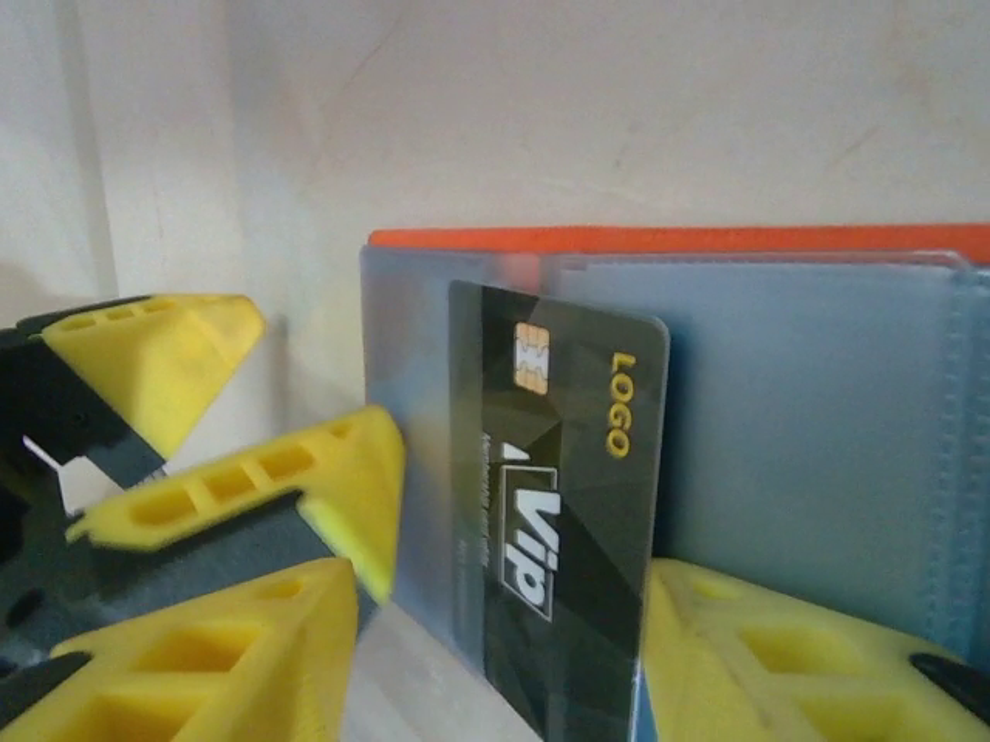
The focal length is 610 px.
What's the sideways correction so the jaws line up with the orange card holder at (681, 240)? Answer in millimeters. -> 26 millimeters to the right
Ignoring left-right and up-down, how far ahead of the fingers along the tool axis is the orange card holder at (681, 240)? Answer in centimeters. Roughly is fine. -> About 2 centimeters
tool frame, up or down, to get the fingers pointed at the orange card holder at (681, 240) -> Up
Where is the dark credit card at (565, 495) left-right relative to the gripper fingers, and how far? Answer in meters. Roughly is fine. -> 0.01 meters to the right
